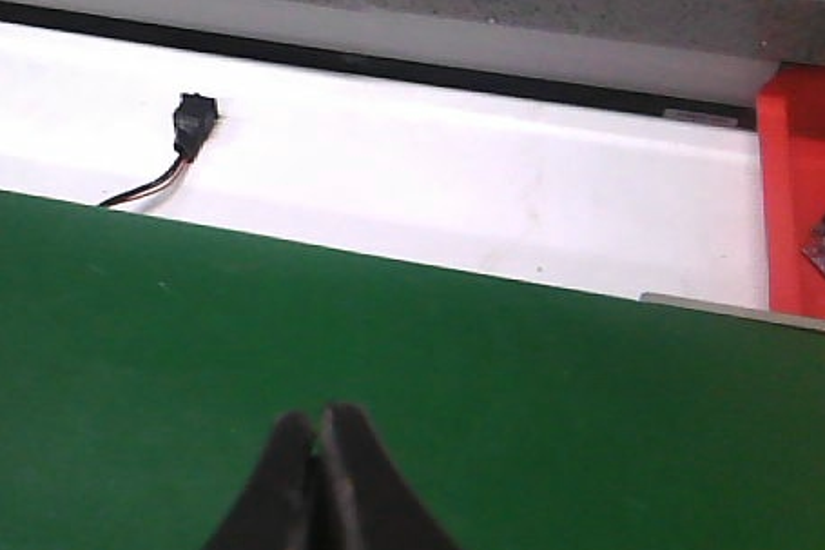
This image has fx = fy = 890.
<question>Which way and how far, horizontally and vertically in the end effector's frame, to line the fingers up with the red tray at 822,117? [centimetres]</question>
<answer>Right by 25.5 cm, then down by 3.3 cm.</answer>
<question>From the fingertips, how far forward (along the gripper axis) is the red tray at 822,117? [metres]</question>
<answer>0.356 m.</answer>
